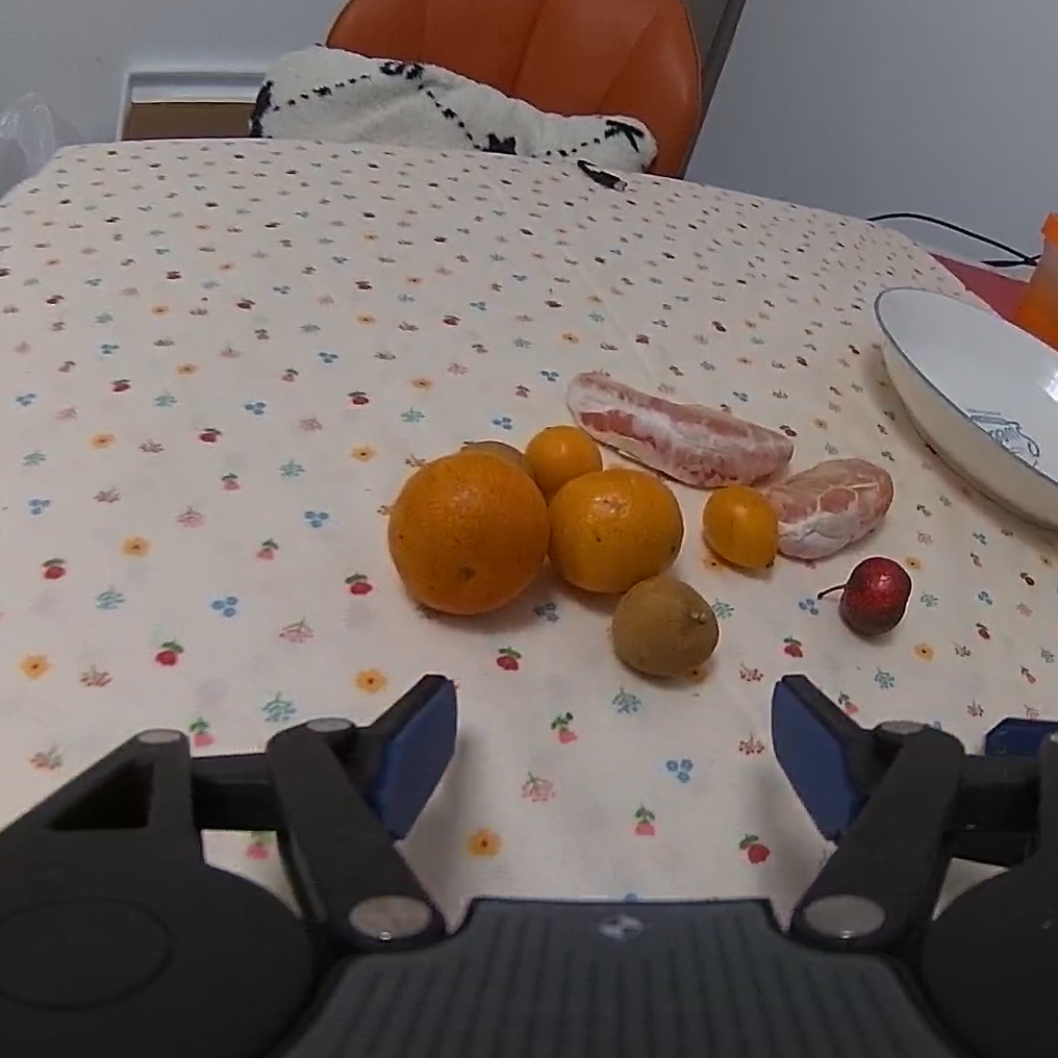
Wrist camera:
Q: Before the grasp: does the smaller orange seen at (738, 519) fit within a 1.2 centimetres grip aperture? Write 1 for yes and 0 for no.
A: 0
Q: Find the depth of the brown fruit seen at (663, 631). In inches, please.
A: 7.8
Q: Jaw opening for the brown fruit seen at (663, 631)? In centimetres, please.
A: 2.7
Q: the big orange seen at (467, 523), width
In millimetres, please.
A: 40
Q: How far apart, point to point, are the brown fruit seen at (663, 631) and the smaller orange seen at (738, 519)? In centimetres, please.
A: 6.2
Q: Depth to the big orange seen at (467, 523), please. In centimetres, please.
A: 18.4
